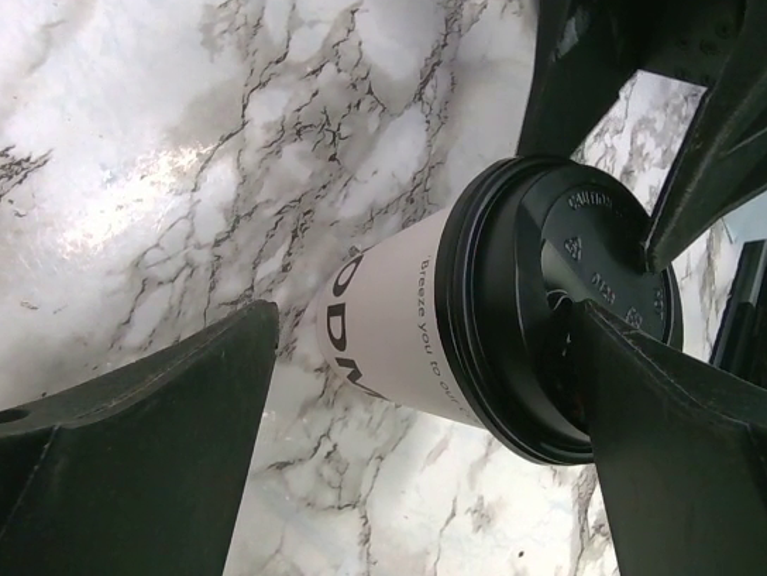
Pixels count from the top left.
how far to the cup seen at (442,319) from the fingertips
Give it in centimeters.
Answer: Around 1.0 cm to the cup seen at (442,319).
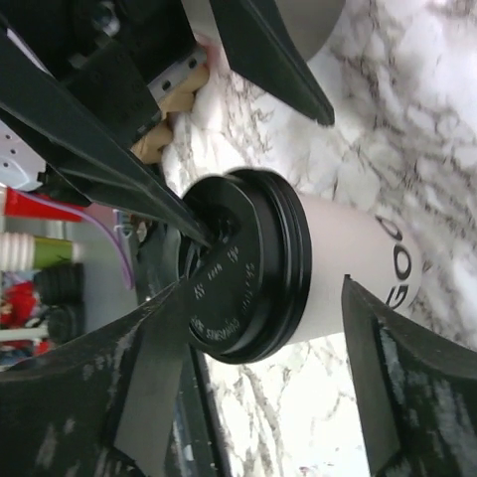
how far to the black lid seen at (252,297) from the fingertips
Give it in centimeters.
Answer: Around 0.5 cm to the black lid seen at (252,297).
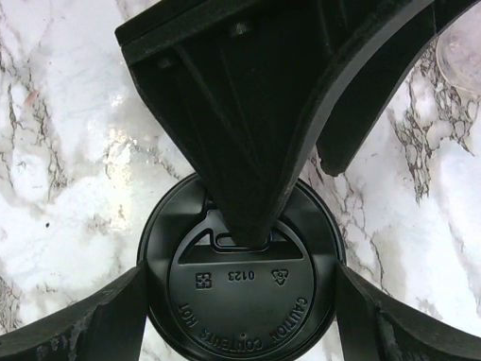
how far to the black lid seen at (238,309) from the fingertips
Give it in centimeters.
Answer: Around 1.3 cm to the black lid seen at (238,309).
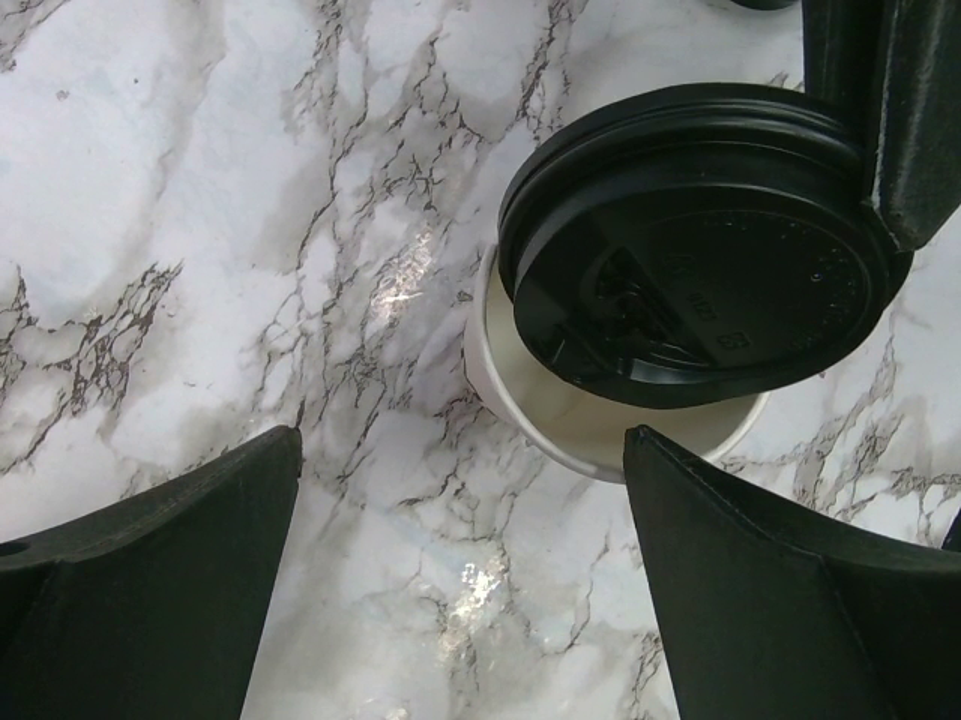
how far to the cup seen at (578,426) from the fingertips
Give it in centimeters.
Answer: Around 4.5 cm to the cup seen at (578,426).
